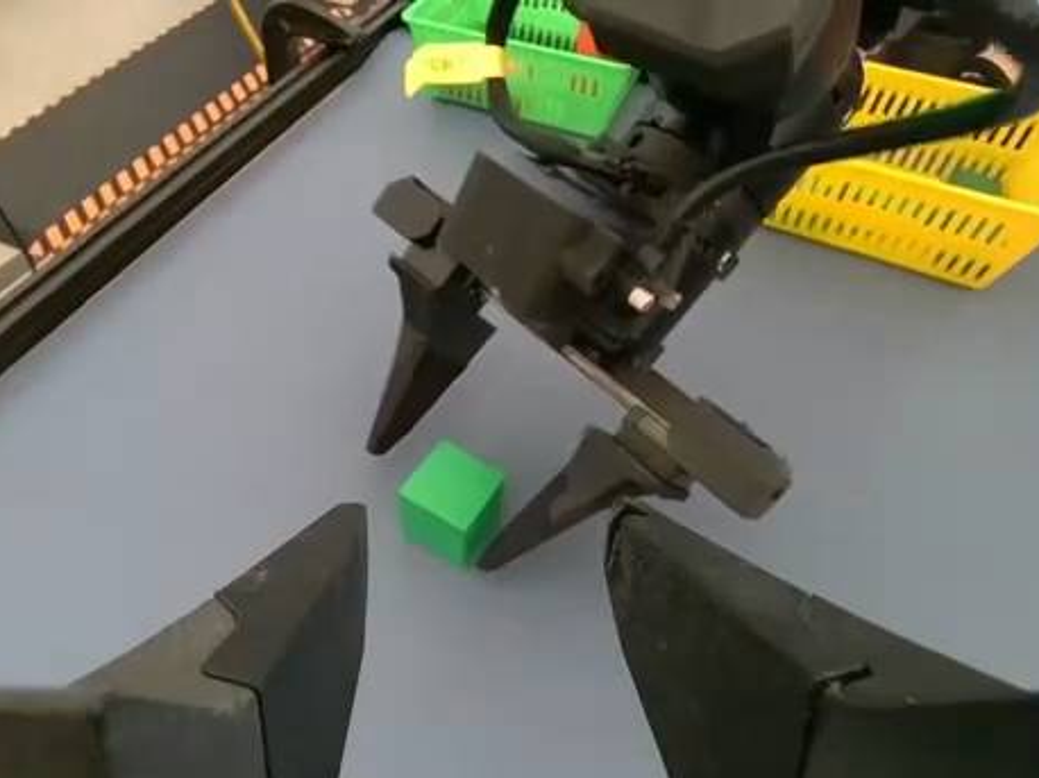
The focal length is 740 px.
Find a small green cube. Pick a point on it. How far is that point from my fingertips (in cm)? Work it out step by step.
Where the fingertips would meet: pixel (487, 544), depth ≈ 11.0 cm
Small green cube: pixel (452, 500), depth ≈ 27.1 cm
Forward = object depth - fingertip depth = 27.1 - 11.0 = 16.1 cm
Right of the fingertips ≈ 0.2 cm
Down from the fingertips ≈ 1.2 cm
Total distance = sqrt(forward^2 + right^2 + down^2) = sqrt(16.1^2 + 0.2^2 + 1.2^2) = 16.1 cm
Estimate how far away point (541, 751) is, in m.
0.243
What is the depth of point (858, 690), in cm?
5.6
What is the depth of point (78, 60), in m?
2.422
